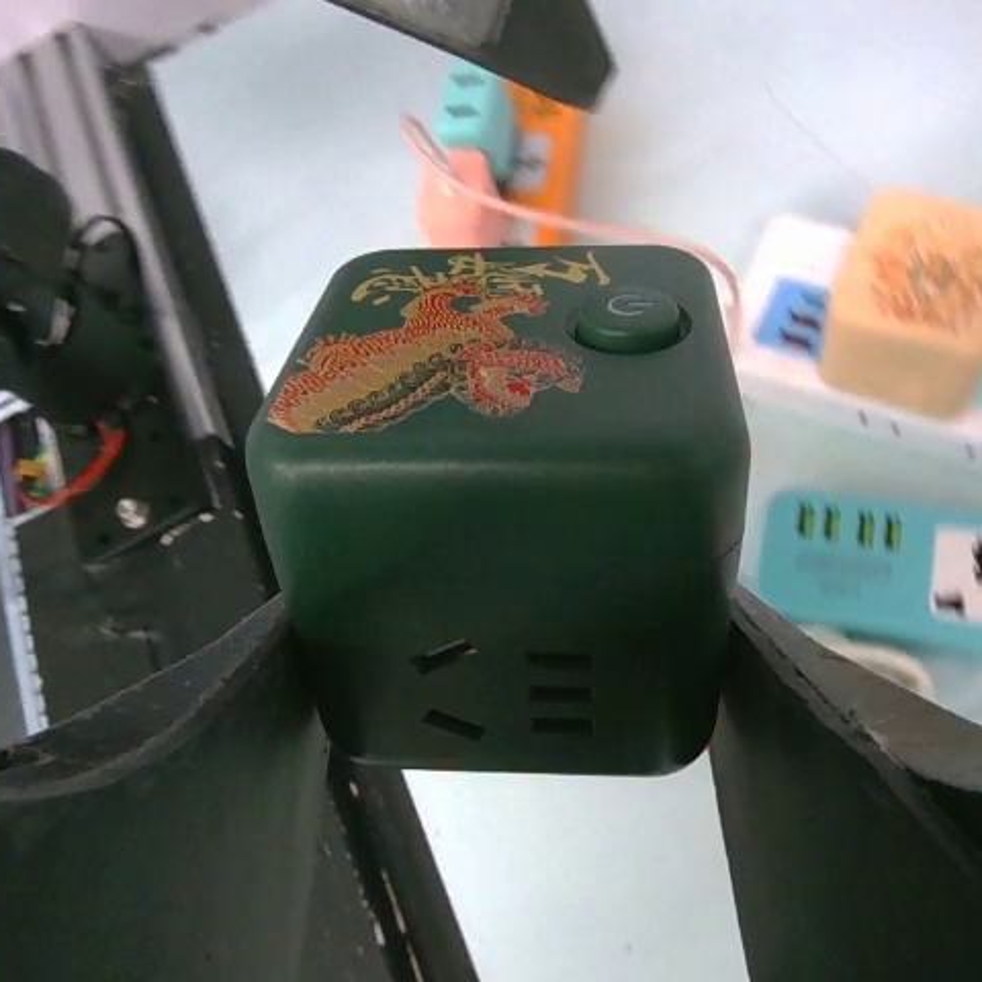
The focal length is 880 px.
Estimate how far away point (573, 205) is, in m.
0.441
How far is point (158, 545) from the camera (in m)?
0.425
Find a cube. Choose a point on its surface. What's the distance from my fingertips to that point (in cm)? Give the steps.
Where the fingertips would meet: pixel (517, 596), depth ~ 14.9 cm
Cube: pixel (938, 256), depth ~ 29.6 cm
Ahead = object depth - fingertip depth = 29.6 - 14.9 = 14.7 cm
Right of the fingertips ~ 14.2 cm
Down from the fingertips ~ -9.8 cm
Straight-line distance = sqrt(ahead**2 + right**2 + down**2) = sqrt(14.7**2 + 14.2**2 + (-9.8)**2) = 22.7 cm
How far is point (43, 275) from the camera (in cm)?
36.1
